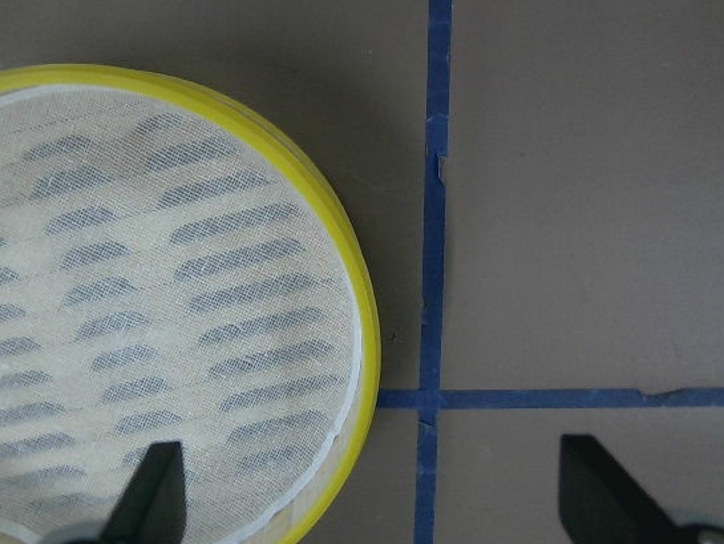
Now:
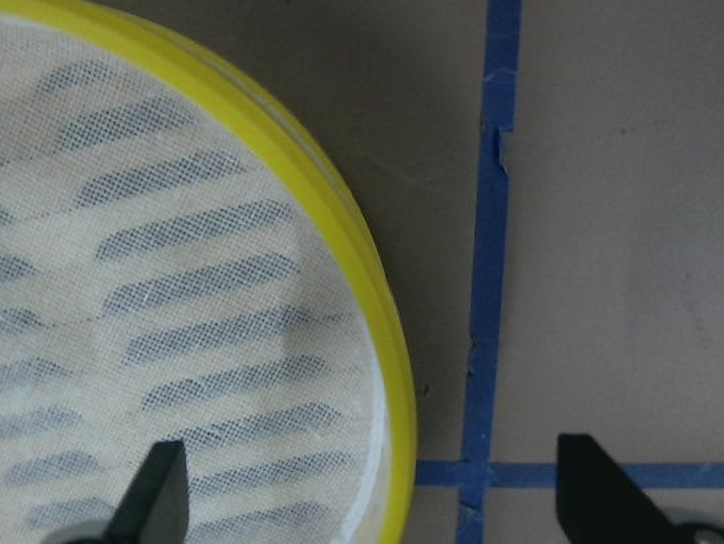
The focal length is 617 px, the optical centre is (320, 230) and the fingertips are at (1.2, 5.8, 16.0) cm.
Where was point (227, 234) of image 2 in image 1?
[257, 225]
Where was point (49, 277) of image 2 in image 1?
[139, 255]
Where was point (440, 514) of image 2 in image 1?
[405, 429]
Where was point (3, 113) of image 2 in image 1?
[111, 148]
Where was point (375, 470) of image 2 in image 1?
[355, 384]
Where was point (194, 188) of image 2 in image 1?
[235, 195]
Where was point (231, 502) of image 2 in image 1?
[259, 410]
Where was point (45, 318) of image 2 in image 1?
[135, 283]
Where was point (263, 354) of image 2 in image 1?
[281, 306]
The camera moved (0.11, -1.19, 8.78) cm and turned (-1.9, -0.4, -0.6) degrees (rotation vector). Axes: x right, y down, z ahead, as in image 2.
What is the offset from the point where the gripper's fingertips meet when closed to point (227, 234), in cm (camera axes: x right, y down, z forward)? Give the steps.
Same point in image 1: (257, 225)
Lens distortion: small
With the camera's turn undone = (257, 225) rotated by (1.9, 0.4, 0.6) degrees = (261, 204)
Shift in x = 261 - 227 = 34 px
Pixels from centre = 261 - 320 = -59 px
Depth = (focal length × move right - pixels from centre × move ahead) / shift = (617 × 0.11 - (-59) × 8.78) / 34 = (67.87 - (-518.02)) / 34 = 585.89 / 34 = 17.2 cm
Right of the camera = (x - centre x) × depth / focal length = (227 - 320) × 17.2 / 617 = -2.6 cm
Down from the camera = (y - centre y) × depth / focal length = (234 - 230) × 17.2 / 617 = 0.1 cm
From the fingertips = (right, down, depth) - fingertips = (-2.6, 0.1, 17.2) - (1.2, 5.8, 16.0) = (-3.8, -5.7, 1.2) cm
Between the fingers? no
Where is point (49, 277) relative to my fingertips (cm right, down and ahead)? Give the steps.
Same point in image 1: (139, 255)
Lens distortion: small
With the camera's turn undone = (139, 255) rotated by (1.9, 0.4, 0.6) degrees = (144, 233)
Shift in x = 144 - 49 = 95 px
Pixels from centre = 144 - 320 = -176 px
Depth = (focal length × move right - pixels from centre × move ahead) / shift = (617 × 0.11 - (-176) × 8.78) / 95 = (67.87 - (-1545.28)) / 95 = 1613.15 / 95 = 17.0 cm
Right of the camera = (x - centre x) × depth / focal length = (49 - 320) × 17.0 / 617 = -7.5 cm
Down from the camera = (y - centre y) × depth / focal length = (277 - 230) × 17.0 / 617 = 1.3 cm
From the fingertips = (right, down, depth) - fingertips = (-7.5, 1.3, 17.0) - (1.2, 5.8, 16.0) = (-8.7, -4.5, 1.0) cm
Between the fingers? no
